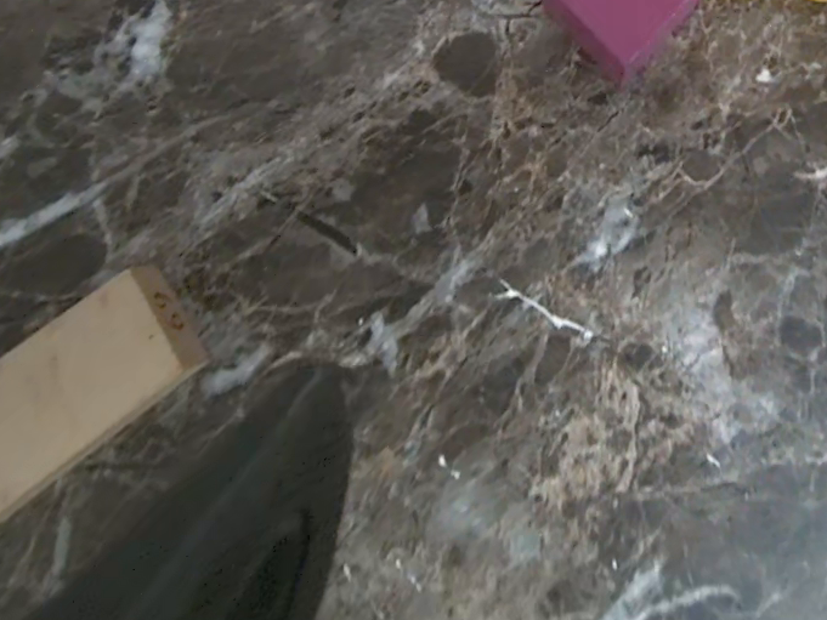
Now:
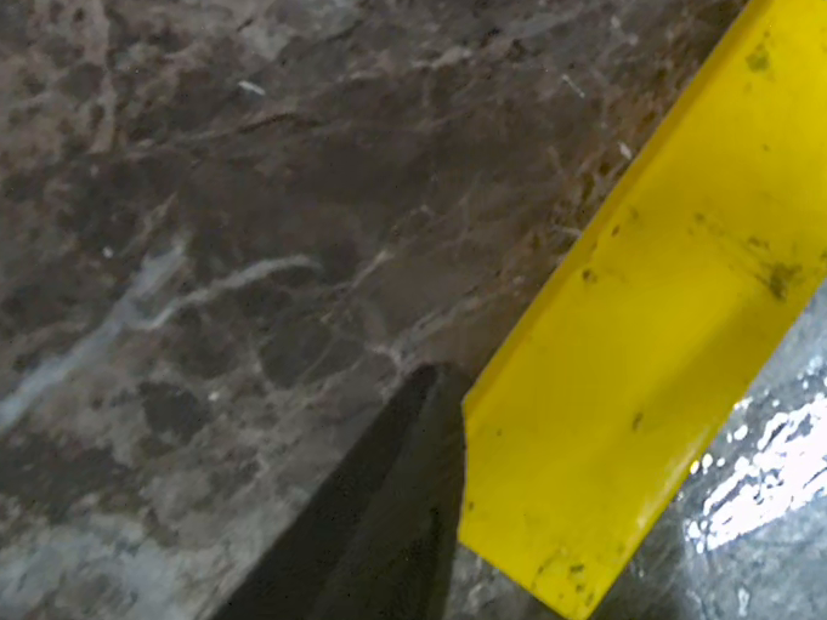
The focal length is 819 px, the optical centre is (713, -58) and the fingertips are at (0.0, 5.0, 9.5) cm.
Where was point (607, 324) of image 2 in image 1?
out of view
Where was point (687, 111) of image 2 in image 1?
out of view
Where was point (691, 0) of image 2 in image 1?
out of view
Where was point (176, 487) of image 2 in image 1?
out of view
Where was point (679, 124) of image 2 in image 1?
out of view
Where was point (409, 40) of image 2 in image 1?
[806, 442]
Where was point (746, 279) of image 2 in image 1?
out of view
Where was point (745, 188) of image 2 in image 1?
out of view
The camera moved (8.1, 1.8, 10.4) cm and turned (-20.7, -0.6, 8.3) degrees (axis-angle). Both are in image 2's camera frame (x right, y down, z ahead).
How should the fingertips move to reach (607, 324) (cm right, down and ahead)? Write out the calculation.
Match in image 1: out of view, so can't triangulate
Estimated depth ~ 11.2 cm
Right of the camera ~ -1.4 cm
Down from the camera ~ 4.9 cm
Offset = (right, down, depth) - fingertips = (-1.4, 4.9, 11.2) - (0.0, 5.0, 9.5) = (-1.4, -0.1, 1.7) cm
Would the fingertips close on that exact spot? no
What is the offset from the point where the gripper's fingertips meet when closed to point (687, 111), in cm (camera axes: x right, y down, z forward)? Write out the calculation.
Match in image 1: out of view, so can't triangulate
Estimated depth ~ 11.4 cm
Right of the camera ~ -0.4 cm
Down from the camera ~ 2.2 cm
Offset = (right, down, depth) - fingertips = (-0.4, 2.2, 11.4) - (0.0, 5.0, 9.5) = (-0.4, -2.8, 1.9) cm
Would the fingertips close on that exact spot? no
